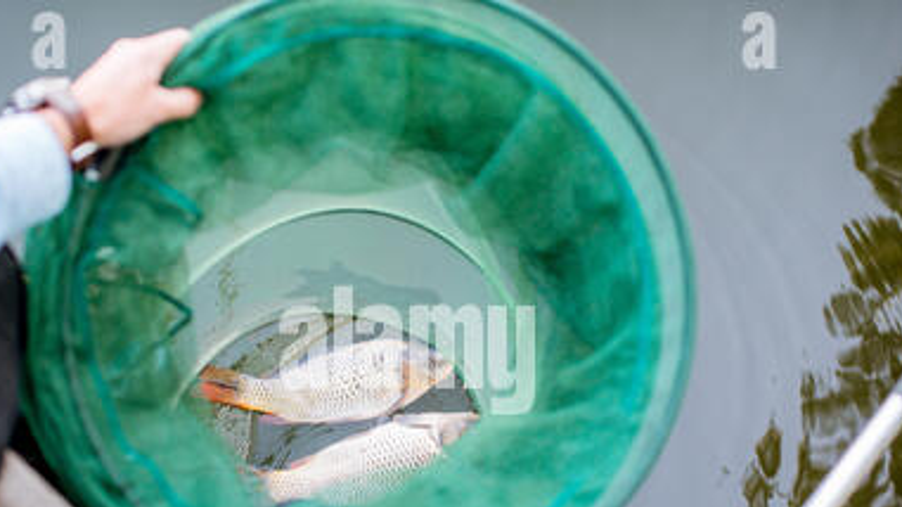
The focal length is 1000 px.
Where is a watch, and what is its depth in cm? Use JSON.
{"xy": [65, 107], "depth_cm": 76.2}
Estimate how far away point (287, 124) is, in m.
0.895
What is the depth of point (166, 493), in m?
0.879
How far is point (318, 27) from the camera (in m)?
0.822
